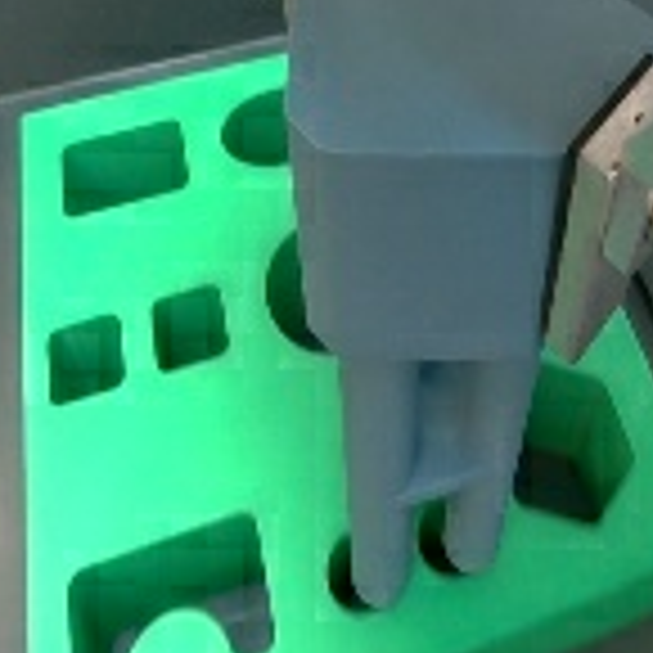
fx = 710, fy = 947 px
Between the block at <65, 434> and the point at <520, 520>, the distance is 164 millimetres.
The depth of the point at <155, 105> is 338 millimetres.
The vector from the point at <222, 96> to the point at <155, 105> has a length of 31 millimetres.
The real-world distance between the point at <371, 141> and the point at <2, 493> is approximately 260 millimetres.
Going straight from the point at <321, 186> to the point at <267, 303> covers 178 millimetres.
The distance from the camera to the block at <65, 434> is 264 millimetres.
In the comparison between the point at <321, 186> and the point at <222, 96>, the closer to the camera is the point at <321, 186>.
Between the point at <267, 303> and the point at <520, 520>, the more distant from the lens is the point at <267, 303>.
